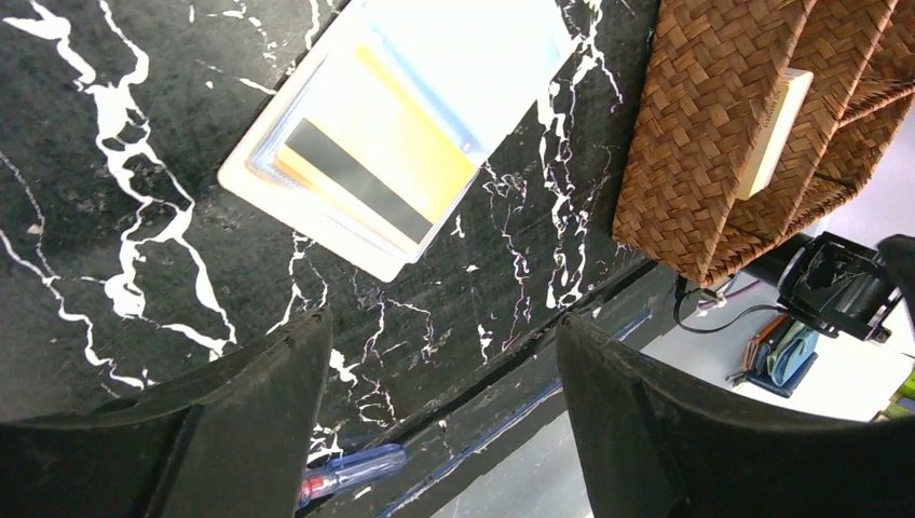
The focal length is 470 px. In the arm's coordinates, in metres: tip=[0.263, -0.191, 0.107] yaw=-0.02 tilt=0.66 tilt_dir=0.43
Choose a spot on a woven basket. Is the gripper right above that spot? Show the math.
Woven basket: at (728, 42)
Going straight down, the gripper lands at: (338, 217)
Offset right in the picture ≈ 0.212 m
Offset up in the picture ≈ 0.057 m
Picture right, in the arm's axes = (cos(yaw), sin(yaw)) = (cos(-0.02), sin(-0.02)) = (1.000, -0.020)
Picture up, in the arm's axes = (-sin(yaw), cos(yaw)) = (0.020, 1.000)
Move = offset right · picture right + offset up · picture up = 0.212 · (1.000, -0.020) + 0.057 · (0.020, 1.000) = (0.213, 0.053) m
Target = tip + move = (0.263, -0.191) + (0.213, 0.053) = (0.476, -0.138) m
Length of the move = √(0.213² + 0.053²) = 0.219 m
Lined up (within 0.02 m)? 0.219 ≥ 0.02, so no
